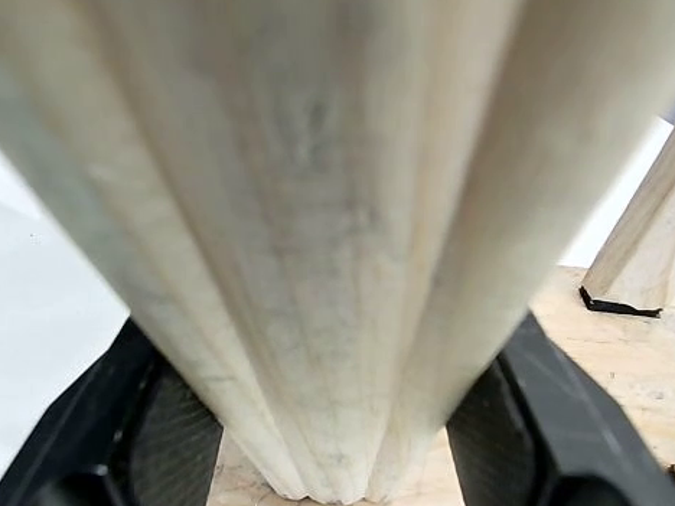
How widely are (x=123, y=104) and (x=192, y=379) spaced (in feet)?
0.136

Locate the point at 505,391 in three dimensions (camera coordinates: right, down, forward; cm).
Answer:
(2.3, 1.9, 5.9)

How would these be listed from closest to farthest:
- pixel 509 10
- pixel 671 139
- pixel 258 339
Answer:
1. pixel 509 10
2. pixel 258 339
3. pixel 671 139

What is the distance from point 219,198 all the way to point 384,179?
16mm

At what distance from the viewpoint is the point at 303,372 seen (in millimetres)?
60

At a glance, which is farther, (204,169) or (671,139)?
(671,139)

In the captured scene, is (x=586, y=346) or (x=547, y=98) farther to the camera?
(x=586, y=346)

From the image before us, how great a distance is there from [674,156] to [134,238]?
194 millimetres

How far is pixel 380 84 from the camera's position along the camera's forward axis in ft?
0.115

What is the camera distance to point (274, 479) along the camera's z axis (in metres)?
0.096

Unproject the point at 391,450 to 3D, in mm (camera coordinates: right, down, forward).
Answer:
(10, 37, 83)

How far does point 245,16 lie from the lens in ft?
0.106

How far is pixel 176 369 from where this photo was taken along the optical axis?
0.208 feet

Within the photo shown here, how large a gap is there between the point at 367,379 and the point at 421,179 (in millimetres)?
32

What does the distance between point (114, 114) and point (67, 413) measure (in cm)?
4.3

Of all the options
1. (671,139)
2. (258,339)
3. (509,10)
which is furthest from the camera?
(671,139)

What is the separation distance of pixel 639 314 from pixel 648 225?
0.185 feet

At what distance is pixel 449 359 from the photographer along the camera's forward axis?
0.060 m

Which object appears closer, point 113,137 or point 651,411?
point 113,137

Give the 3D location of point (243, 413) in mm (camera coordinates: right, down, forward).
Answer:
(-15, 25, 70)

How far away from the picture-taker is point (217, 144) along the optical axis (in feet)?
0.128

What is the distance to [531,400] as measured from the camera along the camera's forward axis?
57mm

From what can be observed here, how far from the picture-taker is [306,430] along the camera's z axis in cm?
7.2
